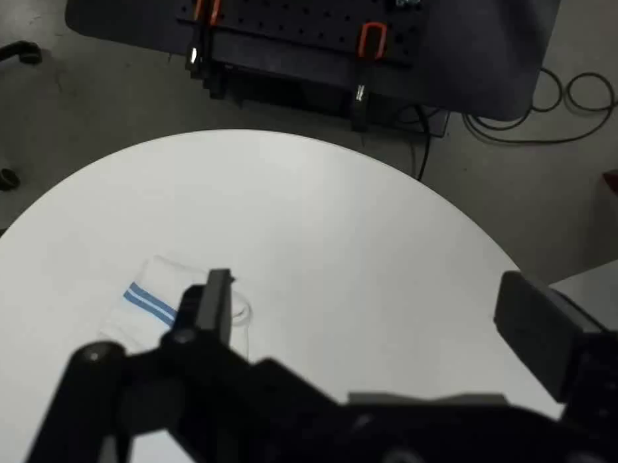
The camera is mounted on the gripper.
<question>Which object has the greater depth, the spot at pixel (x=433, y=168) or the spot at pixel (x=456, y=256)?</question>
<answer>As for the spot at pixel (x=433, y=168) and the spot at pixel (x=456, y=256), the farther away is the spot at pixel (x=433, y=168).</answer>
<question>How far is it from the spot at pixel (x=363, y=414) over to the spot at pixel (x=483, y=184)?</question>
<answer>Straight-line distance, the spot at pixel (x=363, y=414) to the spot at pixel (x=483, y=184): 1268 mm.</answer>
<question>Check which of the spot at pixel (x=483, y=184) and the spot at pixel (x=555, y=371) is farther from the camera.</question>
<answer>For the spot at pixel (x=483, y=184) versus the spot at pixel (x=555, y=371), the deeper object is the spot at pixel (x=483, y=184).</answer>
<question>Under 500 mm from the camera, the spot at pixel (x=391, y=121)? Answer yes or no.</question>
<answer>No</answer>
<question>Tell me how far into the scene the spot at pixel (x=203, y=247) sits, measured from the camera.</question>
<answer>Along the camera's viewing axis, the spot at pixel (x=203, y=247) is 650 mm out.</answer>
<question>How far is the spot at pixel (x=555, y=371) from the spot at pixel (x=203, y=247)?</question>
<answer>Between the spot at pixel (x=555, y=371) and the spot at pixel (x=203, y=247), the distance is 554 mm.</answer>
